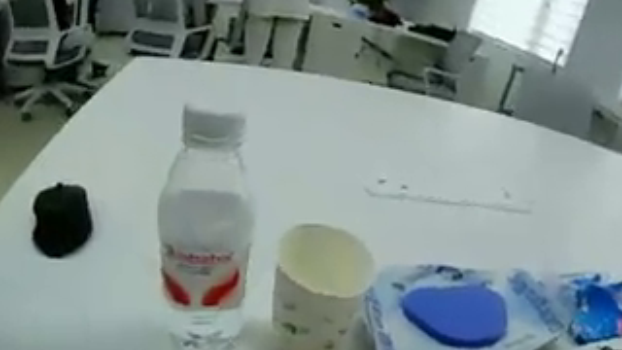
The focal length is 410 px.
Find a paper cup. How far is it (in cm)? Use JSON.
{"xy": [327, 267], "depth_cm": 27.8}
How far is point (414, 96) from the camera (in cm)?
109.6
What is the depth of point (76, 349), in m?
0.240
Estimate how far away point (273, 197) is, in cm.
46.9
